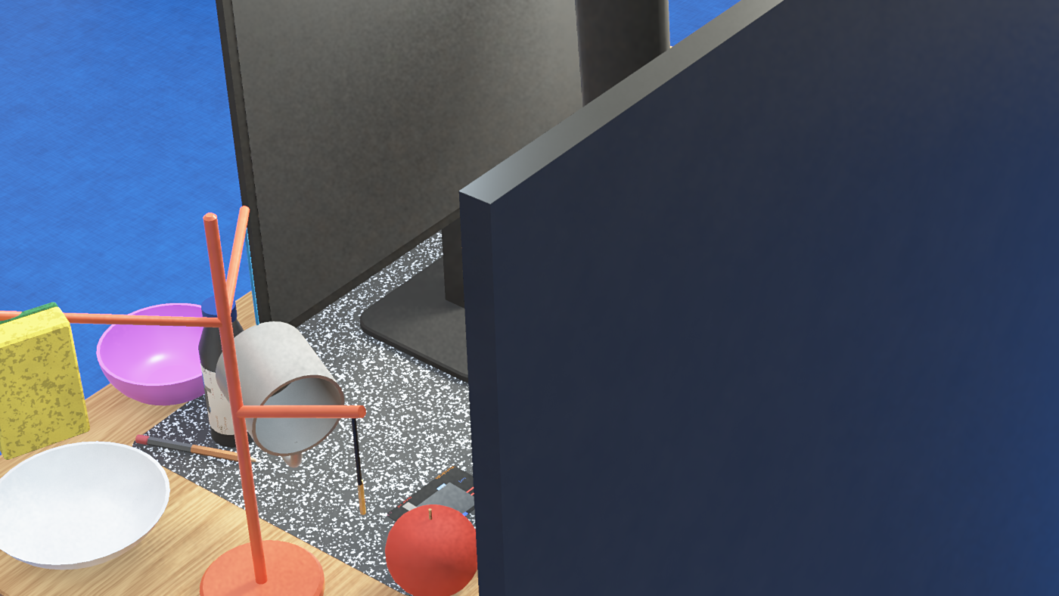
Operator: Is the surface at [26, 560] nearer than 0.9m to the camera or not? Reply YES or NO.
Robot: NO
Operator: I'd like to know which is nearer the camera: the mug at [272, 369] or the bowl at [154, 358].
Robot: The closer one is the mug.
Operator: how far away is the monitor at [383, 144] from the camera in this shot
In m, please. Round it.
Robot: Somewhere near 1.6m.
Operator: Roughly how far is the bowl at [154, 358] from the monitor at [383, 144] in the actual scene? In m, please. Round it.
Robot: The distance is about 0.3m.
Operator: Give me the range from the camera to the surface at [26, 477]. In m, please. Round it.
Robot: Somewhere near 1.6m.
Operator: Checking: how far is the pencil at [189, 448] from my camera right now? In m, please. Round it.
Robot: Roughly 1.7m from the viewpoint.
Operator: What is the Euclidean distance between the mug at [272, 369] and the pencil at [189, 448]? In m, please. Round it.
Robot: Roughly 0.2m.
